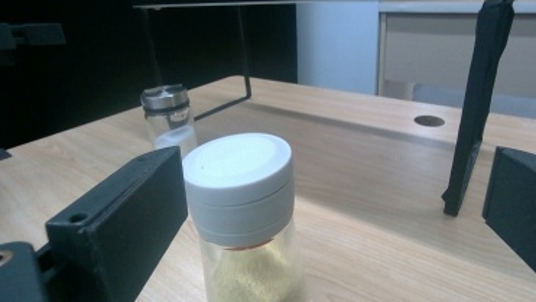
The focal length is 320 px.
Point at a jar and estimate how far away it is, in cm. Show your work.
Location: (239, 168)
Opposite edges: (197, 229), (292, 218)
Size in pixels = √((292 − 197)² + (229 − 218)²) = 96 px
True size ≈ 4.9 cm
Distance = focal length × true size / size in pixels = 320 × 4.9 / 96 = 16.3 cm
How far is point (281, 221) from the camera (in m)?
0.165
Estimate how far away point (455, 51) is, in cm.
166.6
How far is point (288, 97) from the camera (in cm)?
81.5
